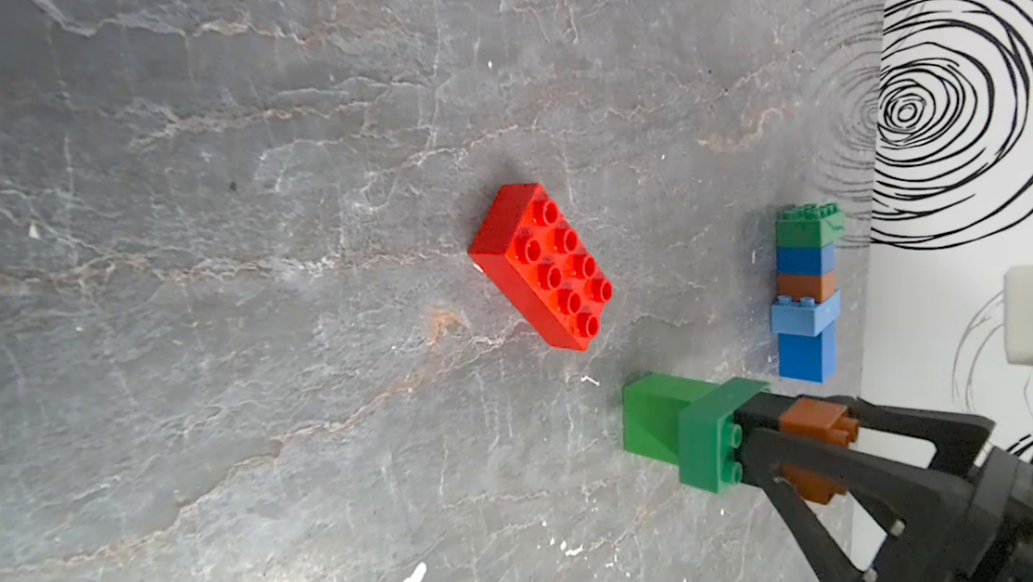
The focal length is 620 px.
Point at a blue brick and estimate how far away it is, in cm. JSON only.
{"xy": [801, 316], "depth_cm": 45.7}
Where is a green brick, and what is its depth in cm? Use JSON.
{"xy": [807, 226], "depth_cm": 45.8}
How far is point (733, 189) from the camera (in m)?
0.411
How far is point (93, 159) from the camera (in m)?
0.141
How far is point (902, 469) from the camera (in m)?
0.229
